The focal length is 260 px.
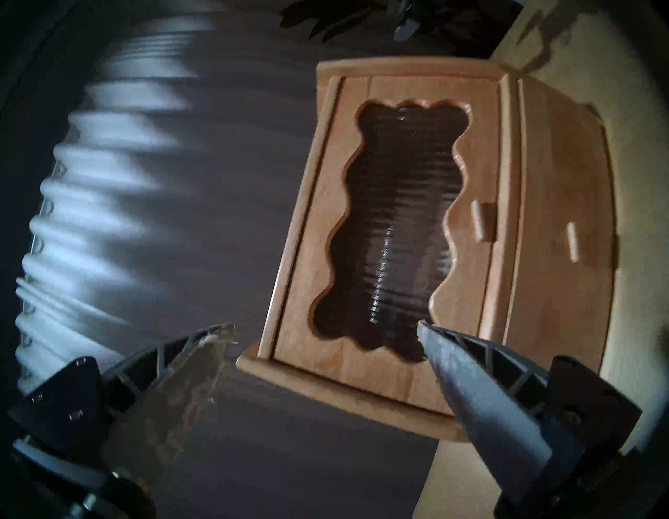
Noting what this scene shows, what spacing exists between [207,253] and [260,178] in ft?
1.36

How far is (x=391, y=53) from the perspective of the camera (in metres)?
1.19

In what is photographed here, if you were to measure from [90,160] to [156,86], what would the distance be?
56.2 cm

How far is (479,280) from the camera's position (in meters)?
0.24

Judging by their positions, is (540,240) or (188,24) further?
(188,24)

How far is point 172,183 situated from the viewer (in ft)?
3.80

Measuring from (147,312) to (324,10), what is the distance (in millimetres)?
1583

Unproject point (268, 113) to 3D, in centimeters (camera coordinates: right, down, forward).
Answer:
(-29.8, -69.1, 116.2)

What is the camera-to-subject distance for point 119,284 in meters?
1.10

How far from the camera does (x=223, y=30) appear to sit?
124.0 centimetres

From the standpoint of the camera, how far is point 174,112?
3.909ft

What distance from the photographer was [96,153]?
1.17m

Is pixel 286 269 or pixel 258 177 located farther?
pixel 258 177

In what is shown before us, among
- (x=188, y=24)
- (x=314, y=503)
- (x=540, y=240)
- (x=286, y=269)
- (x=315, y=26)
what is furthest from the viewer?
(x=188, y=24)

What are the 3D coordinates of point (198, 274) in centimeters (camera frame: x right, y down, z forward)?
(-59.4, 7.2, 110.6)

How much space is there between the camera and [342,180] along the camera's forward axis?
0.29m

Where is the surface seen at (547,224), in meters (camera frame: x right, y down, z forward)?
(0.206, -0.032, 0.214)

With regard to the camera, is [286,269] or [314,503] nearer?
[286,269]

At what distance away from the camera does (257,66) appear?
1.19 meters

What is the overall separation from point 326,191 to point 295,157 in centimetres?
93.9

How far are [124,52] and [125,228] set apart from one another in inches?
48.27

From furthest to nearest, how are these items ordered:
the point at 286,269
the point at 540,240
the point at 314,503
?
1. the point at 314,503
2. the point at 286,269
3. the point at 540,240

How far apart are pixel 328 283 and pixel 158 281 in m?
1.15
